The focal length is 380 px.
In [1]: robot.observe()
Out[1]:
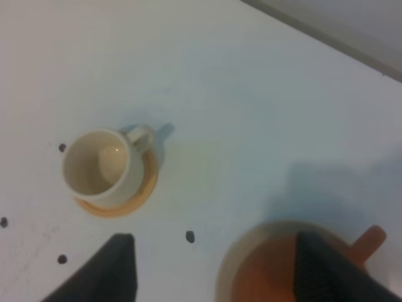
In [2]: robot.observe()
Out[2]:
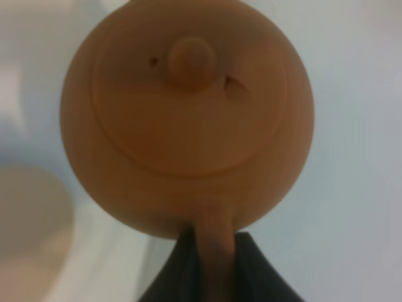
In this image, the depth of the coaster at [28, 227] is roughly 23.0 centimeters.
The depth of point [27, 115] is 22.2 centimeters.
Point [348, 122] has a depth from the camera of 35.3 centimeters.
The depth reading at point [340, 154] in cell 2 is 35.3 centimeters.
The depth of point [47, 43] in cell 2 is 22.1 centimeters.
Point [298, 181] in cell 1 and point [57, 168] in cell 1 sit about 20.5 centimeters from each other.
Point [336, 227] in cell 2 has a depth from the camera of 35.6 centimeters.
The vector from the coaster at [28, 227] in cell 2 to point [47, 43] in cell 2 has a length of 10.8 centimeters.
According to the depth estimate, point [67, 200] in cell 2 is 25.8 centimeters from the camera.
